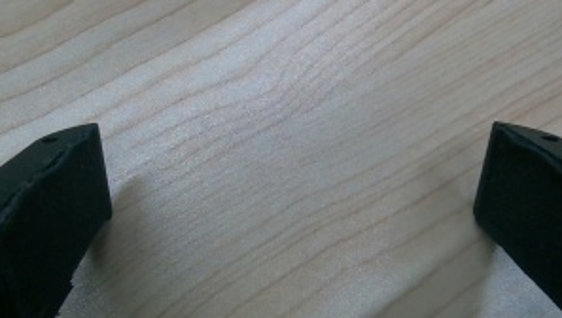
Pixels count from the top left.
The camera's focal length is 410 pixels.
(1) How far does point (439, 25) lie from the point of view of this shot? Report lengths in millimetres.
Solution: Somewhere near 124 mm.
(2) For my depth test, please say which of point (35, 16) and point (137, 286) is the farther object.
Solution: It's point (35, 16).
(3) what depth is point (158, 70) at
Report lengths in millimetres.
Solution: I'd estimate 114 mm.
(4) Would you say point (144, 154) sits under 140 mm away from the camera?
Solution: yep
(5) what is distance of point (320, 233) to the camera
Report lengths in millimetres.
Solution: The depth is 98 mm.
